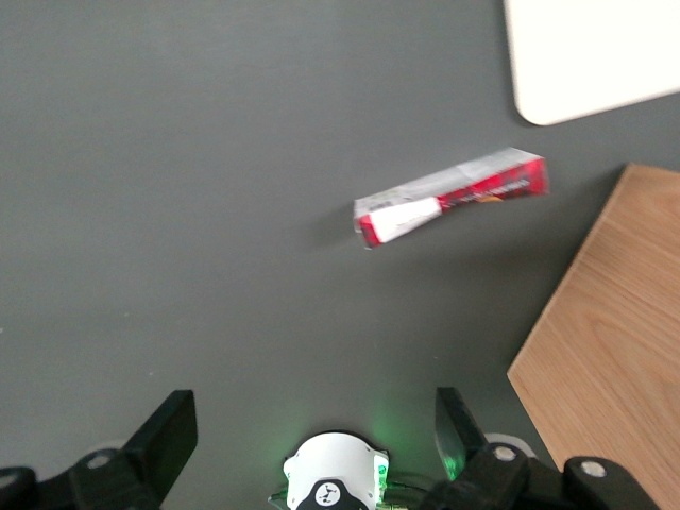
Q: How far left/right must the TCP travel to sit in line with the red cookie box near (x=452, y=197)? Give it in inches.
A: 5.2 inches right.
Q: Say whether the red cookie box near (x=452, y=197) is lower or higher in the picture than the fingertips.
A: Higher.
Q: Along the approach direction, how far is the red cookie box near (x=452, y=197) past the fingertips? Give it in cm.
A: 29.7 centimetres.
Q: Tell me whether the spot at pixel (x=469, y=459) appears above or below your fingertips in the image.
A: Below.
